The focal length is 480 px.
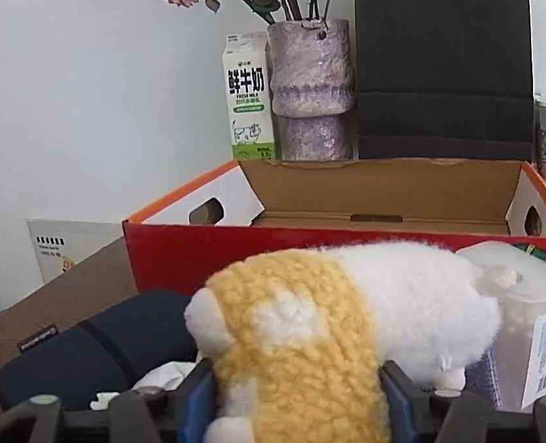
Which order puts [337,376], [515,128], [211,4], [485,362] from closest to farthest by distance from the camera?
[337,376]
[485,362]
[515,128]
[211,4]

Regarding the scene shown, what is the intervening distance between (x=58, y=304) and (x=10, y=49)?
1007 mm

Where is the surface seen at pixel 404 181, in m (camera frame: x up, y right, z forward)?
(0.044, 0.142, 0.512)

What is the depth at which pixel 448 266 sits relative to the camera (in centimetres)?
14.8

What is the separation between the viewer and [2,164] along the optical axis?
4.162 feet

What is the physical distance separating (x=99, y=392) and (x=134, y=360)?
3.0cm

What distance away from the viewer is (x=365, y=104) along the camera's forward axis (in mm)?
686

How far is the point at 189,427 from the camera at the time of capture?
9.6 centimetres

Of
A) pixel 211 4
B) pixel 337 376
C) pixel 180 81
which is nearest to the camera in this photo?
pixel 337 376

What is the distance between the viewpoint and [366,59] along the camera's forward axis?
0.666 metres

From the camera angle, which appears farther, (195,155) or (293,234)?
(195,155)

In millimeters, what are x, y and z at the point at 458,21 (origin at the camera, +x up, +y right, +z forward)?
(281, 251, 595)

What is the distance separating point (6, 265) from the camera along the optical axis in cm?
143.0

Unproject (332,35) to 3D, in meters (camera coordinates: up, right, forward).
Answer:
(0.278, 0.085, 0.678)

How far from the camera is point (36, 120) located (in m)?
1.146

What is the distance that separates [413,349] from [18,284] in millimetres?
1590

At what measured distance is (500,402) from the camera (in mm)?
204

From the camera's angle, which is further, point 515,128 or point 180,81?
point 180,81

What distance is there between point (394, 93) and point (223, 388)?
62.3cm

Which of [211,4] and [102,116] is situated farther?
[102,116]

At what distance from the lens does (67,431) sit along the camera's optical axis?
84mm

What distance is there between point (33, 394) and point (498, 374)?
9.79 inches

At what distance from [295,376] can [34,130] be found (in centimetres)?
126.2
